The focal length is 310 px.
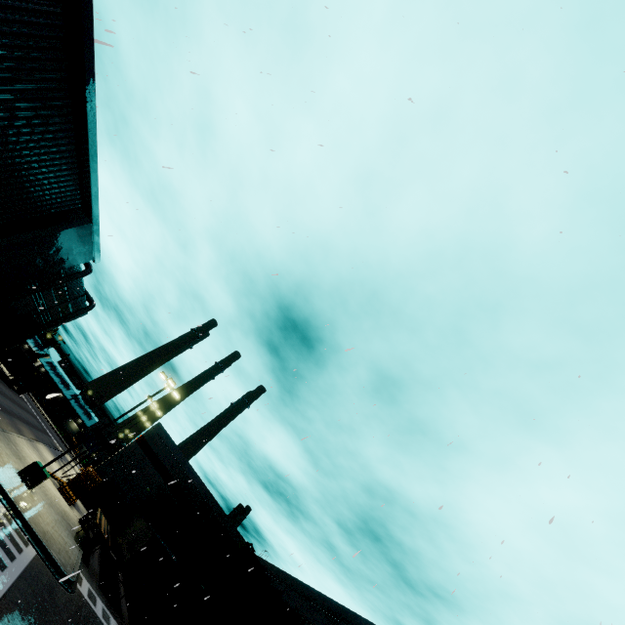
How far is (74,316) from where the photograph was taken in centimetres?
5594

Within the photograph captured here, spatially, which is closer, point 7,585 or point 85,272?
point 7,585

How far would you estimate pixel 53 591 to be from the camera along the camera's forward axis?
1357 cm

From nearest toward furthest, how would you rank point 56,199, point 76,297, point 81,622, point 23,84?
1. point 23,84
2. point 56,199
3. point 81,622
4. point 76,297

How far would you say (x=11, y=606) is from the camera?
988cm

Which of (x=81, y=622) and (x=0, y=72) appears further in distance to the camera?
(x=81, y=622)

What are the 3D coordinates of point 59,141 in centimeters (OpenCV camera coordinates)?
(-247, -167, 304)

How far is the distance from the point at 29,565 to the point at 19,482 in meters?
7.39

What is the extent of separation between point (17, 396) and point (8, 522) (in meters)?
48.9

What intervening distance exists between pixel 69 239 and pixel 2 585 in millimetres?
13616

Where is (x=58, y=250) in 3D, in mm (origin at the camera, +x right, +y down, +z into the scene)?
(-3279, -799, 4027)

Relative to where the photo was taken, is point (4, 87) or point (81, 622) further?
point (81, 622)

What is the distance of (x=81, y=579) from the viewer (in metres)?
18.3

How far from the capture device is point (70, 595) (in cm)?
1514

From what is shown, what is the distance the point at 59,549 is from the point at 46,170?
22.6 metres

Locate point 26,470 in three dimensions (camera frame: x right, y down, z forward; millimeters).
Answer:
(-17696, 9770, 19359)

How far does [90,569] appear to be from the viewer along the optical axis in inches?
851

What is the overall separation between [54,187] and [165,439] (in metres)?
45.9

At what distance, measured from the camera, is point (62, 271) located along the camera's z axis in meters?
45.8

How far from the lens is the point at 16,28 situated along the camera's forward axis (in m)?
2.18

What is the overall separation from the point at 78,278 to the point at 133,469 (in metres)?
28.5

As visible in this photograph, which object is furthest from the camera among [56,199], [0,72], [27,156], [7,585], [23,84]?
[7,585]

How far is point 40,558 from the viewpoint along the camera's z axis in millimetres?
14703
